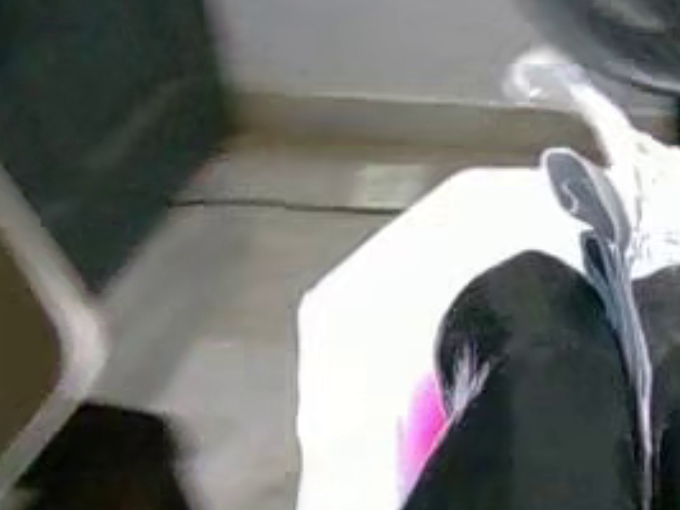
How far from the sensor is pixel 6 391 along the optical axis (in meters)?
0.51

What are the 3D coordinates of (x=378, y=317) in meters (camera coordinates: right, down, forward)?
(0.005, 0.007, 0.125)

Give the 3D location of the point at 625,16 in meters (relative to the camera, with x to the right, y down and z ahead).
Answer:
(0.168, -0.141, 0.600)

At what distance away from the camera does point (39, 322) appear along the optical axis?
1.721 ft

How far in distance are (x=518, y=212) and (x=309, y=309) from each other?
31 mm

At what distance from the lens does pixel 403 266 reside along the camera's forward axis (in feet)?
0.42

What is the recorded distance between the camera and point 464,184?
0.13 m

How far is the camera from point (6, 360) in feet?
1.66

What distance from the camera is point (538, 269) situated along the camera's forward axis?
0.09 metres

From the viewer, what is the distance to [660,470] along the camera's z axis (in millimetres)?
68

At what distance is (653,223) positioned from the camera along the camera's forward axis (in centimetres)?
10.8

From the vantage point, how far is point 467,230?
12.1 cm

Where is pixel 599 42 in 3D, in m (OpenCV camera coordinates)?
(0.154, -0.127, 0.607)
